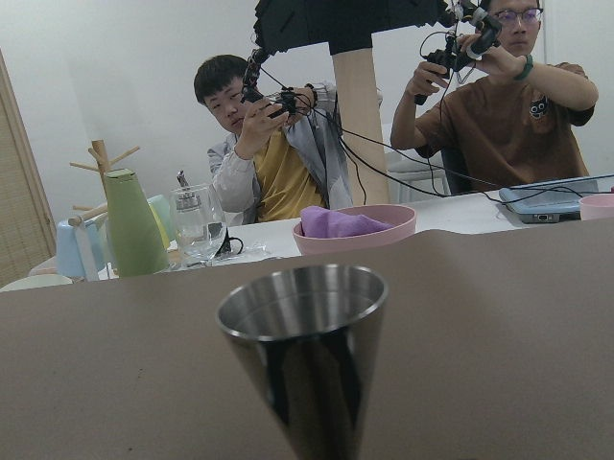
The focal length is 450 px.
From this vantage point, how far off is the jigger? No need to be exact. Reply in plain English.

The jigger sits 10 cm from the camera.

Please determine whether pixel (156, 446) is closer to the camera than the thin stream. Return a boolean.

I can't answer that: there isn't a thin stream in the photo.

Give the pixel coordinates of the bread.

I'd need a view that shows the bread, and this one doesn't.

